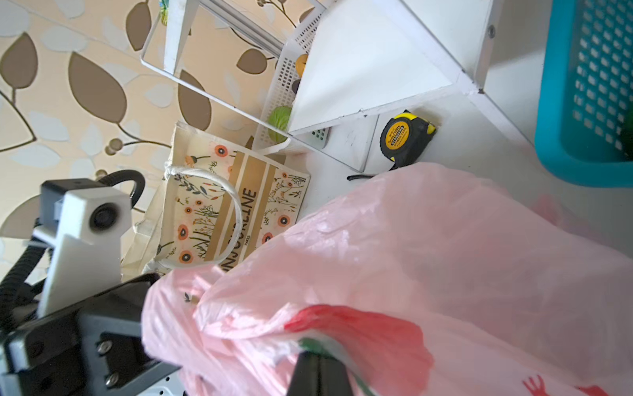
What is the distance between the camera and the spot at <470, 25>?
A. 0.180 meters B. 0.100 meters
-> A
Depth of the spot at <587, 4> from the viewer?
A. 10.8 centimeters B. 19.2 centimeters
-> B
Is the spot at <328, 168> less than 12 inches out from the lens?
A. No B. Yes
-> A
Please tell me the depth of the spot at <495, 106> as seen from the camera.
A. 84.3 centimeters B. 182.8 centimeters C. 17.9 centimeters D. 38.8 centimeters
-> C
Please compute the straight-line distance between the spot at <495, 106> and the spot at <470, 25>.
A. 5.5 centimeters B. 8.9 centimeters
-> A
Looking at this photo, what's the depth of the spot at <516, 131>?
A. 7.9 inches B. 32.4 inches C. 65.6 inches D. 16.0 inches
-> A
